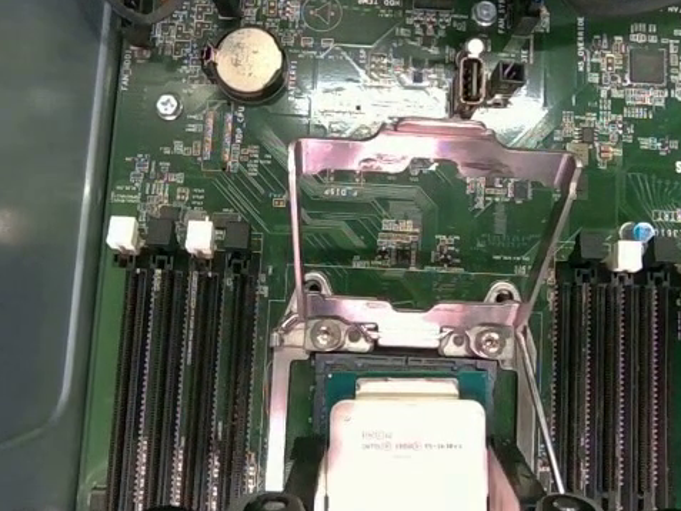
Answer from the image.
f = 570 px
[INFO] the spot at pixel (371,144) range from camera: 0.11 m
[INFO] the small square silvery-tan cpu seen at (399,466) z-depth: 0.15 m
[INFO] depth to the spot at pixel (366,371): 0.16 m
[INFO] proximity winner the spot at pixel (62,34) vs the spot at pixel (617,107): the spot at pixel (62,34)
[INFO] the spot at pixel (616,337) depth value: 0.16 m
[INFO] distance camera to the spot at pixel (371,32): 0.17 m
